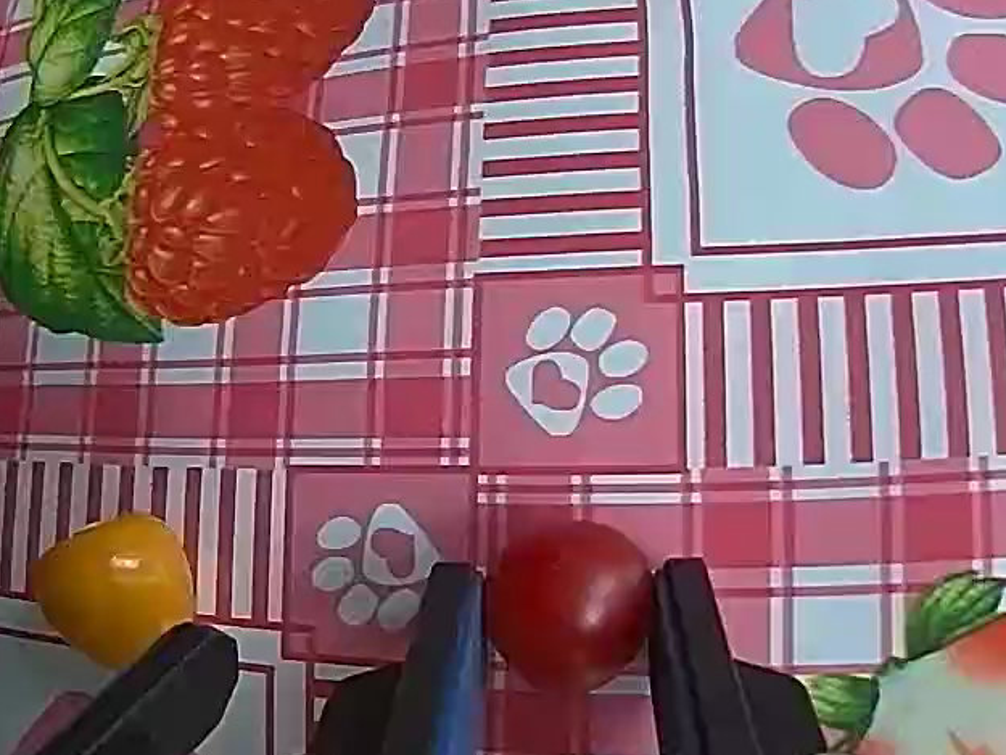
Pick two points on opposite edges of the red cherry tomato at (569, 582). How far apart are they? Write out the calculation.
Real span ~ 2.1 cm
Edges: (569, 520), (569, 691)
Span in pixels = 691 - 520 = 171 px
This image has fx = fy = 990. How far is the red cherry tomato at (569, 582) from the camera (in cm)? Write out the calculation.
Distance from the camera = focal length * real span / span in pixels = 990 * 2.1 / 171 = 12.2 cm
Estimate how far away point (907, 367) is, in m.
0.128
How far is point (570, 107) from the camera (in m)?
0.147
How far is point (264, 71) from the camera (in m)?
0.163
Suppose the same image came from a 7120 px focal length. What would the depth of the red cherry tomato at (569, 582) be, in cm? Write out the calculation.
Distance from the camera = focal length * real span / span in pixels = 7120 * 2.1 / 171 = 87.4 cm
